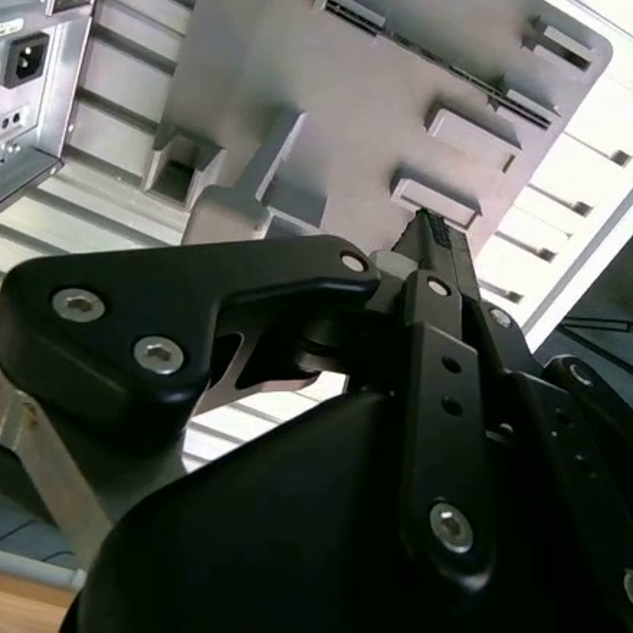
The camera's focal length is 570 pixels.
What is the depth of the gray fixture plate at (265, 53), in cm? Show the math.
Real span ≈ 21.7 cm
Edges: (197, 1), (543, 158)
Span in pixels = √((543 - 197)² + (158 - 1)²) = 380 px
Distance = focal length · real span / span in pixels = 570 · 21.7 / 380 = 32.5 cm
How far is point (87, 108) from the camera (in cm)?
34.4
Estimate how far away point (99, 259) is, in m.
0.086
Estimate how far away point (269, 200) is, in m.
0.334
